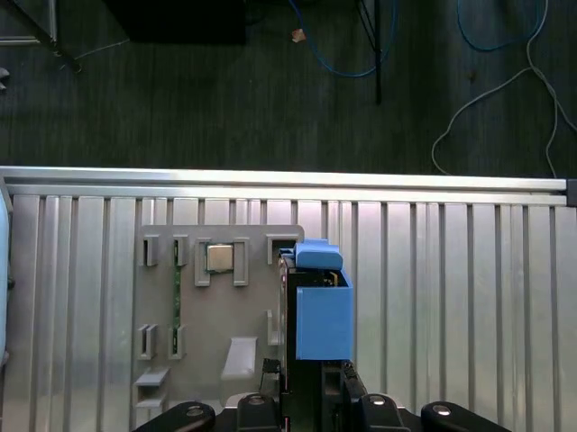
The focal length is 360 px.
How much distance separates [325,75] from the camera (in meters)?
1.30

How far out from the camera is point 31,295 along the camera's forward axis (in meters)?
0.43

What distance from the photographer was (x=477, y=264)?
47.5 cm

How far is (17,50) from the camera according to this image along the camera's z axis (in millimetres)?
1244

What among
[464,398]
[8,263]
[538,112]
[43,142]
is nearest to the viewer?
[8,263]

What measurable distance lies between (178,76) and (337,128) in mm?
599

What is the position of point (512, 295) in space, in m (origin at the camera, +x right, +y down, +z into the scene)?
(0.302, 0.102, 0.476)

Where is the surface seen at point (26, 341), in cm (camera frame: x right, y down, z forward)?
(-32.1, 14.9, 43.1)

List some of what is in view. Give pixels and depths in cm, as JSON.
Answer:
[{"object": "slatted aluminium table", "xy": [451, 297], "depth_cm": 47.0}, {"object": "grey fixture plate", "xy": [215, 306], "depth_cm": 44.1}, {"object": "disk", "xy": [321, 315], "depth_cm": 12.4}]

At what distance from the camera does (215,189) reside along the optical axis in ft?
1.50

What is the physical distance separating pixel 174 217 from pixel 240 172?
101mm

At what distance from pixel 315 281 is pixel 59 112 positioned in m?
1.44

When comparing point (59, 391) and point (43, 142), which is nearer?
point (59, 391)

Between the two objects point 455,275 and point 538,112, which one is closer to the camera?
point 455,275

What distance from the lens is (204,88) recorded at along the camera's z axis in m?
1.27

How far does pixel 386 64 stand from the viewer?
1.32 metres

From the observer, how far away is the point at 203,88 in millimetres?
1273

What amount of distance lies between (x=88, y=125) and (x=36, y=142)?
188 millimetres
